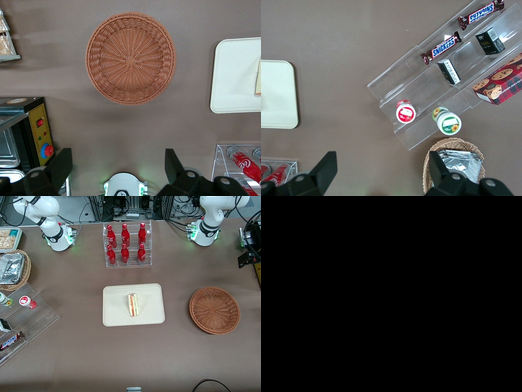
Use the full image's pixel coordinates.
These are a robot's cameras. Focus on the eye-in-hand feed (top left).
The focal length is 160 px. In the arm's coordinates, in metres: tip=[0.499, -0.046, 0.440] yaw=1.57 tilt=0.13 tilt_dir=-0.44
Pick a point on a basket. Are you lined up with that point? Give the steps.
Basket: pixel (130, 57)
Going straight down, the gripper lands at: (133, 81)
Offset right in the picture ≈ -0.009 m
Offset up in the picture ≈ 0.085 m
Picture right, in the arm's axes = (cos(yaw), sin(yaw)) = (cos(1.57), sin(1.57)) = (0.001, 1.000)
Picture up, in the arm's axes = (-sin(yaw), cos(yaw)) = (-1.000, 0.001)
Move = offset right · picture right + offset up · picture up = -0.009 · (0.001, 1.000) + 0.085 · (-1.000, 0.001) = (-0.085, -0.009) m
Target = tip + move = (0.499, -0.046) + (-0.085, -0.009) = (0.414, -0.055) m
Length of the move = √((-0.085)² + (-0.009)²) = 0.085 m
Lined up (within 0.02 m)? 0.085 ≥ 0.02, so no
